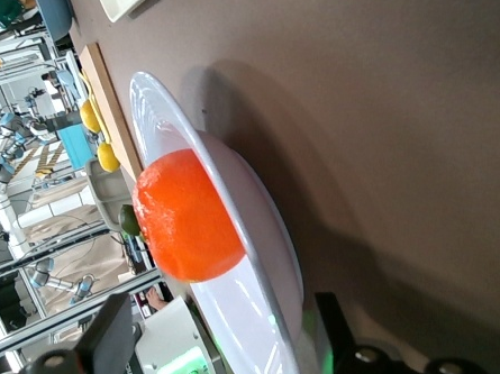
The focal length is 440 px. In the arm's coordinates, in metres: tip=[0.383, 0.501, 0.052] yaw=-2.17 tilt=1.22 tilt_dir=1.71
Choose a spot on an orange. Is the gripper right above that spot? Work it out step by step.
Orange: pixel (183, 216)
Spot straight below the gripper: (276, 282)
Gap right in the image: about -0.055 m
Gap up in the image: about -0.012 m (as if seen from straight overhead; perspective puts the point's pixel above the landing spot)
Image right, in the arm's axes = (cos(yaw), sin(yaw)) = (cos(-2.17), sin(-2.17)) = (-0.564, -0.826)
Image up, in the arm's axes = (-sin(yaw), cos(yaw)) = (0.826, -0.564)
Move = gap right * image right + gap up * image up = -0.055 * (-0.564, -0.826) + (-0.012) * (0.826, -0.564) = (0.021, 0.052) m
Target = tip + move = (0.383, 0.501) + (0.021, 0.052) = (0.404, 0.553) m
Length of the move = sqrt(0.021^2 + 0.052^2) = 0.056 m
Lined up (within 0.02 m)? 0.056 >= 0.02, so no
